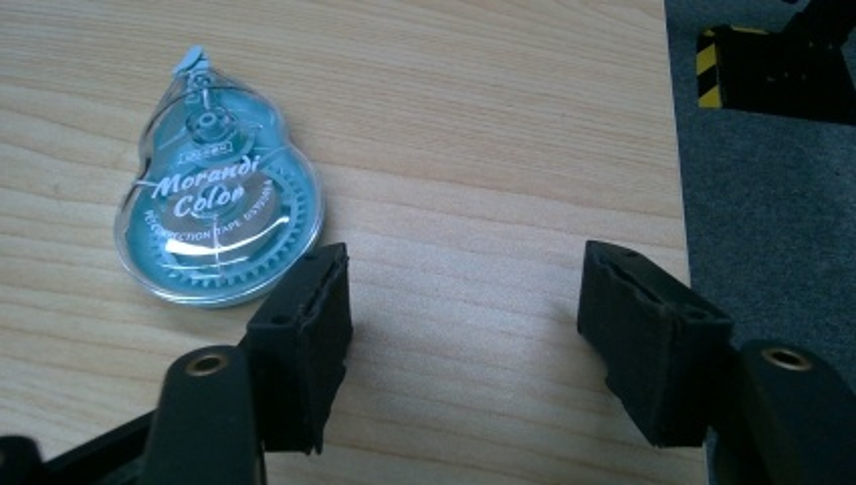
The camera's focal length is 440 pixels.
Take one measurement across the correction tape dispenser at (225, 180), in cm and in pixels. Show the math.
Real span ≈ 6.1 cm
Edge pixels: (144, 286), (277, 113)
Span in the image = √((277 - 144)² + (286 - 113)²) = 218 px
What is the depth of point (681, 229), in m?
0.123
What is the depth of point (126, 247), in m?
0.111
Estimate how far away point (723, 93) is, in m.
1.097
